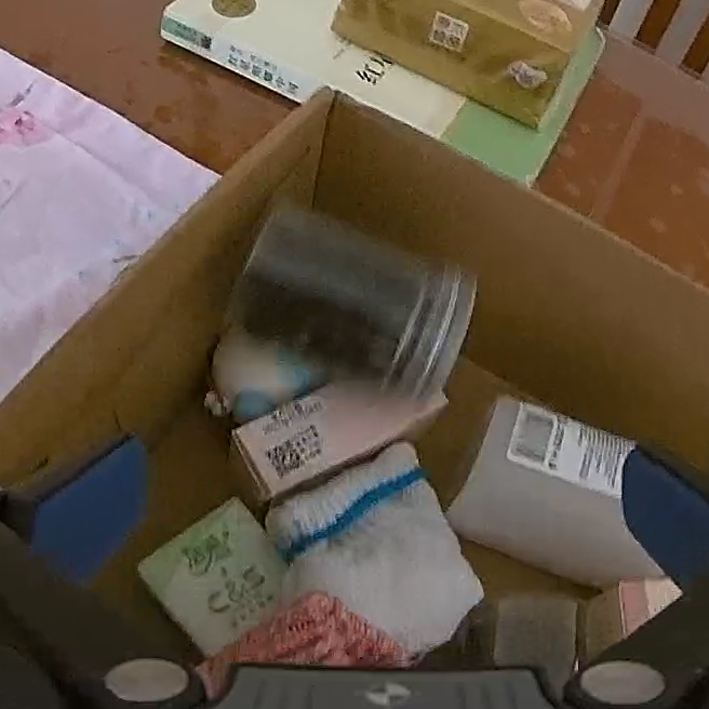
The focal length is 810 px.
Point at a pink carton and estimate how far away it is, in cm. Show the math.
Position in the image: (326, 429)
Edge pixels: (321, 389), (357, 464)
Size in the image = √((357 − 321)² + (464 − 389)²) = 83 px
True size ≈ 3.0 cm
Distance = focal length × true size / size in the image = 810 × 3.0 / 83 = 29.3 cm
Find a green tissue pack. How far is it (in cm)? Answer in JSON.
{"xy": [213, 575], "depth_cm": 25.8}
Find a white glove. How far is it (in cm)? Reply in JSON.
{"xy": [380, 537], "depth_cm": 24.9}
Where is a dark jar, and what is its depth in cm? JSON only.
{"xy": [353, 299], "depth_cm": 26.0}
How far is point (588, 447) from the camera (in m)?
0.27
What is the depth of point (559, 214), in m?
0.28
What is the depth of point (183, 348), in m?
0.28
